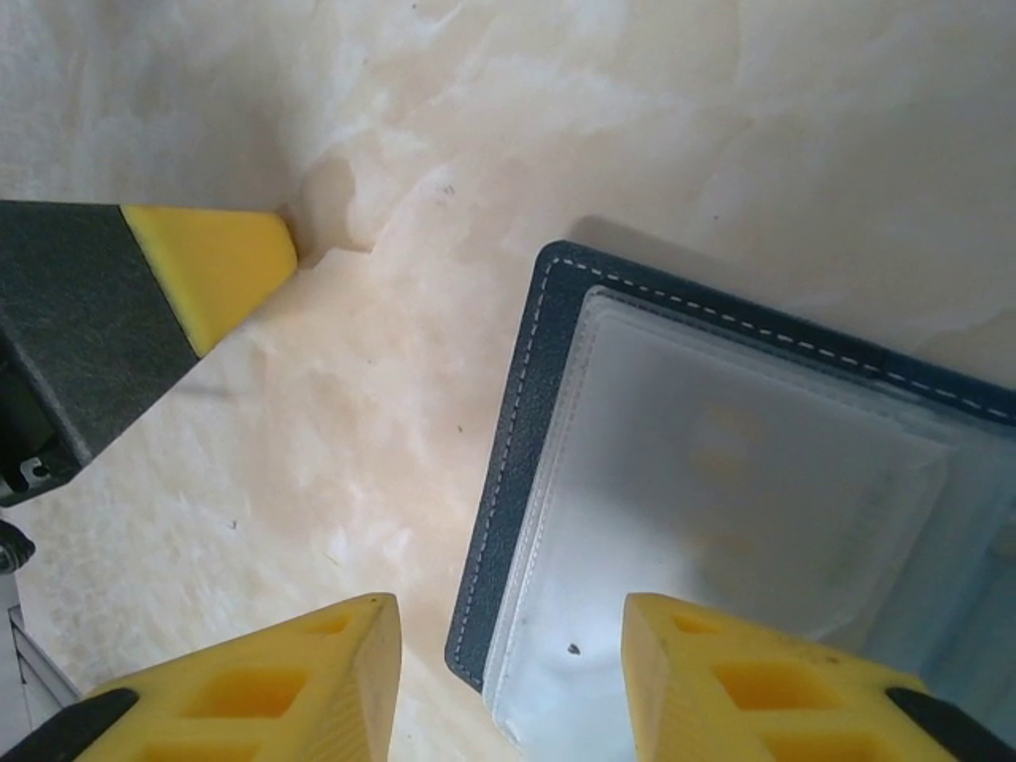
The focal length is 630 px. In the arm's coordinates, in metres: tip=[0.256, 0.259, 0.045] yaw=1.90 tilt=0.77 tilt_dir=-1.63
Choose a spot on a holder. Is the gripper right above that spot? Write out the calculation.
Holder: pixel (713, 461)
Spot straight below the gripper: (604, 566)
Error right in the image ≈ 0.018 m
Error up in the image ≈ 0.022 m
Image right, in the arm's axes = (cos(yaw), sin(yaw)) = (cos(1.90), sin(1.90)) = (-0.323, 0.946)
Image up, in the arm's axes = (-sin(yaw), cos(yaw)) = (-0.946, -0.323)
Move = error right × image right + error up × image up = 0.018 × (-0.323, 0.946) + 0.022 × (-0.946, -0.323) = (-0.027, 0.010) m
Target = tip + move = (0.256, 0.259) + (-0.027, 0.010) = (0.229, 0.269) m
Distance to move = √((-0.027)² + 0.010²) = 0.029 m
Lined up (within 0.02 m)? 0.029 ≥ 0.02, so no
